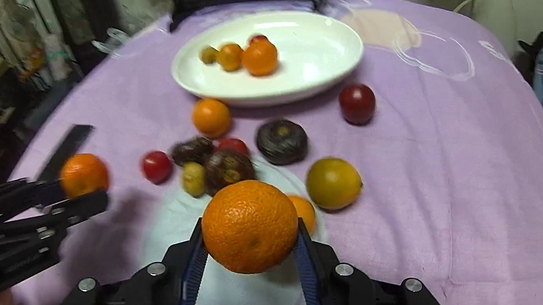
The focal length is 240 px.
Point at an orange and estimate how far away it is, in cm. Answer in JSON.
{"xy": [248, 220], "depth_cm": 9.2}
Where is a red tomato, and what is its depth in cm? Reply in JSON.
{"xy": [155, 162], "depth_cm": 21.2}
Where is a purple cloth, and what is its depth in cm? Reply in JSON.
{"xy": [456, 158], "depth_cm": 16.9}
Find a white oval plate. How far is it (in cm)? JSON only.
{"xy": [320, 49], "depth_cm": 30.7}
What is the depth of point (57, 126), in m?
0.350
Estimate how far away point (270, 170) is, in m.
0.209
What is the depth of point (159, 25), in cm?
53.0
